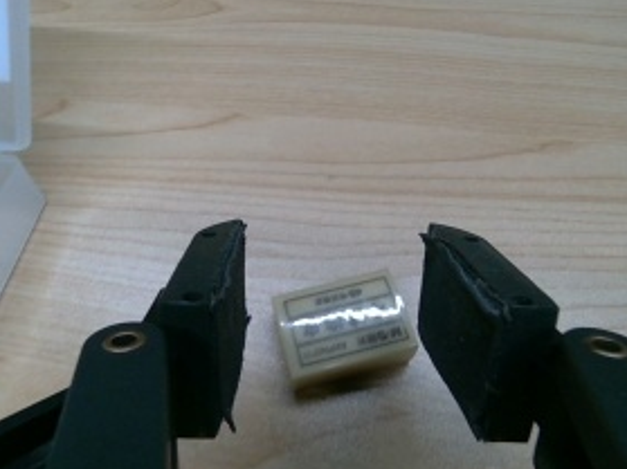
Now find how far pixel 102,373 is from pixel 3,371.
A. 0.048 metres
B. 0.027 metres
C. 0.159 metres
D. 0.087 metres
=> D
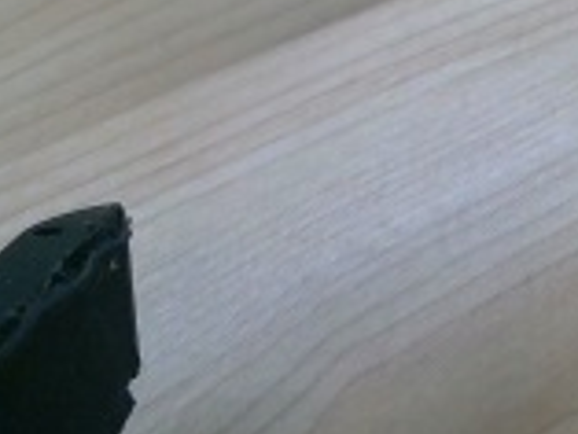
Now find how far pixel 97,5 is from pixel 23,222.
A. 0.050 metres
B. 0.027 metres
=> A
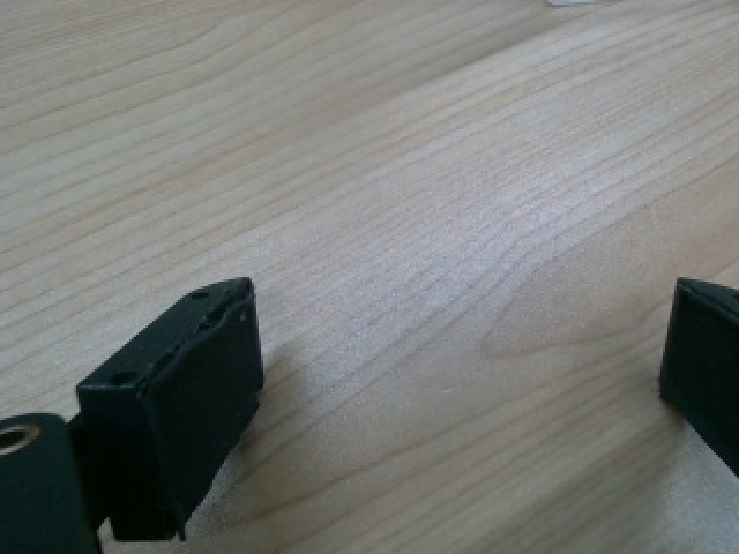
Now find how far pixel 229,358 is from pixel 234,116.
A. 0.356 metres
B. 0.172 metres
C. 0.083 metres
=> C
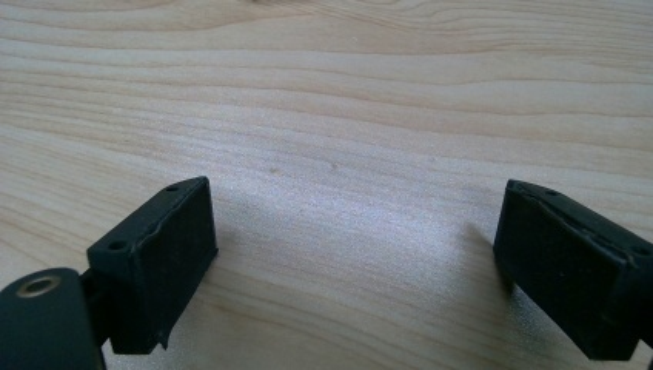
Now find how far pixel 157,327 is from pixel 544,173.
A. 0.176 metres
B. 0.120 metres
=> B
